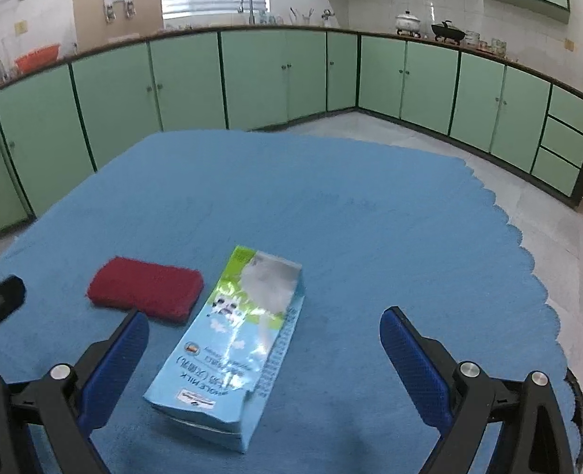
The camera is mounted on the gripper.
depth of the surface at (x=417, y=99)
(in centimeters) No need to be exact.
198cm.
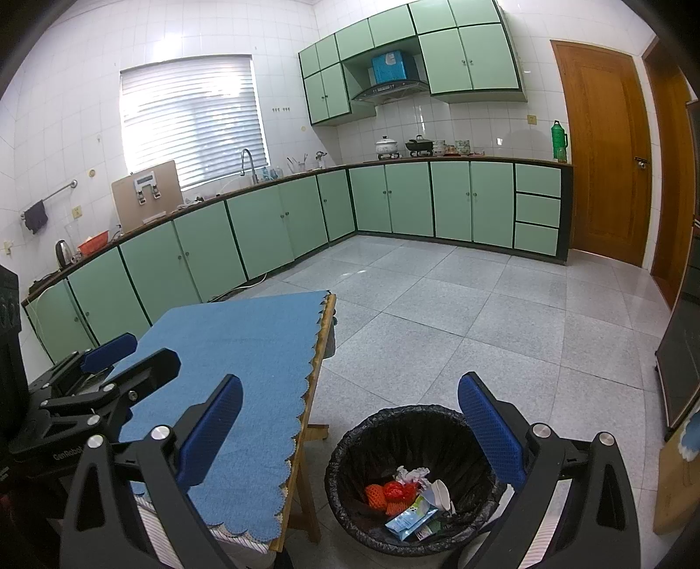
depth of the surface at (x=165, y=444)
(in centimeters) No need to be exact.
6cm.
